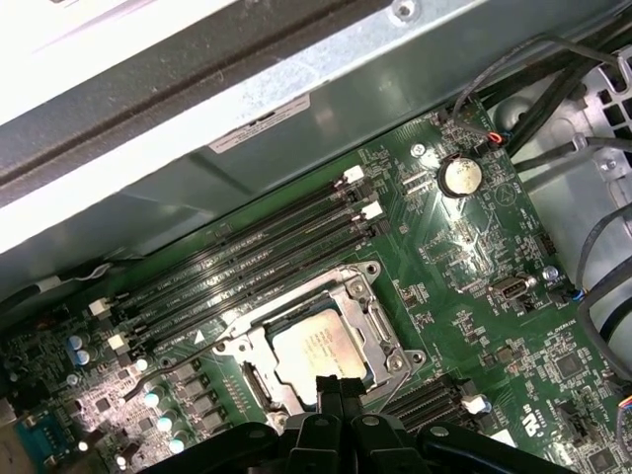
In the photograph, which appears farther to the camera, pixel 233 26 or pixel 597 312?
pixel 597 312

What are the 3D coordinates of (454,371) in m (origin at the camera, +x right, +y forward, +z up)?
(0.078, 0.218, -0.073)

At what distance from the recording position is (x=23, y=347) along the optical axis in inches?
8.51

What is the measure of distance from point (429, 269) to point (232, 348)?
0.382 ft

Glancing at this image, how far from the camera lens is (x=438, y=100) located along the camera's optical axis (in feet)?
0.687

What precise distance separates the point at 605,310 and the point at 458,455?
7.31 inches

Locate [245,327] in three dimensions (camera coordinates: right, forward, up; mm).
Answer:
(-39, 214, -47)

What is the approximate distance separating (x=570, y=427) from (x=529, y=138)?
166 millimetres

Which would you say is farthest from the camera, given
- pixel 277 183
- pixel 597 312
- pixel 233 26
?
pixel 597 312

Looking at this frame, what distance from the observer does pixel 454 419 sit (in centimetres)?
21.2

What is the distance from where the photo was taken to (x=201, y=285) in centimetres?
21.5

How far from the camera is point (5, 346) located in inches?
8.51

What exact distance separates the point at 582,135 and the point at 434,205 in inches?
3.95

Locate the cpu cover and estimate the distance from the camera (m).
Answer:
[384, 318], 0.211 m

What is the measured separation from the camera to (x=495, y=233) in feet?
0.708

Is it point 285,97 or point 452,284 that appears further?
point 452,284

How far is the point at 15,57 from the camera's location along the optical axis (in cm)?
23.0

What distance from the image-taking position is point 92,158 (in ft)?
0.217
